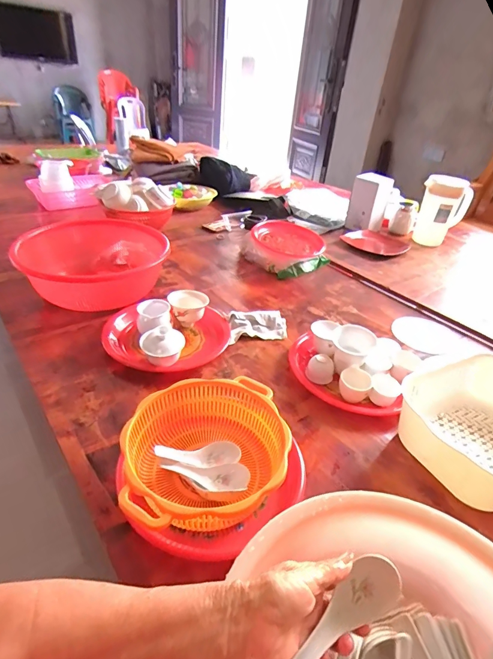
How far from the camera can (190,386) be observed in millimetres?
585

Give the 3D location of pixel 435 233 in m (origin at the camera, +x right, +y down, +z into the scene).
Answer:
(0.706, -0.357, 1.395)

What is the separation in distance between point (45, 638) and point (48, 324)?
26.61 inches

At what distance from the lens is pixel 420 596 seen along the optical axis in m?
0.409

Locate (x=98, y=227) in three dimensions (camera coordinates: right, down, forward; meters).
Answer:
(-0.411, -0.284, 1.036)

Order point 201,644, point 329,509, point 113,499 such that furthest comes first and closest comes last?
point 113,499 > point 329,509 > point 201,644

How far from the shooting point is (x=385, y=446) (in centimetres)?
60.9

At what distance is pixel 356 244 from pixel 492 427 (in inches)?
36.38

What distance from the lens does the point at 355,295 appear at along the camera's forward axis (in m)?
1.057

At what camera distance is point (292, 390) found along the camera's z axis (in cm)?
70.7

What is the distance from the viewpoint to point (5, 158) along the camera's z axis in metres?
2.091

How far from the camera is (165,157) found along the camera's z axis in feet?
5.617

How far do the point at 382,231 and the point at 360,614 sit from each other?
1.437 metres

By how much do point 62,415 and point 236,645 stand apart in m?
0.458

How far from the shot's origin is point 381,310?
0.996 meters

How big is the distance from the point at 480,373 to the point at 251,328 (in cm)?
45.4

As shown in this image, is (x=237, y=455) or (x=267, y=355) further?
(x=267, y=355)

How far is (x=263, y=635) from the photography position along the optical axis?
28.1cm

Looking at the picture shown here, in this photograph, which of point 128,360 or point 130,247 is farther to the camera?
point 130,247

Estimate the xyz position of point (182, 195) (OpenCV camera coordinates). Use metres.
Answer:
(-0.268, -0.562, 1.564)

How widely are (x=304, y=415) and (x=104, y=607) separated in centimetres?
43.3

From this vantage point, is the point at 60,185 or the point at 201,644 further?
the point at 60,185

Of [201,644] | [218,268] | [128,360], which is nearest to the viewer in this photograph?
[201,644]
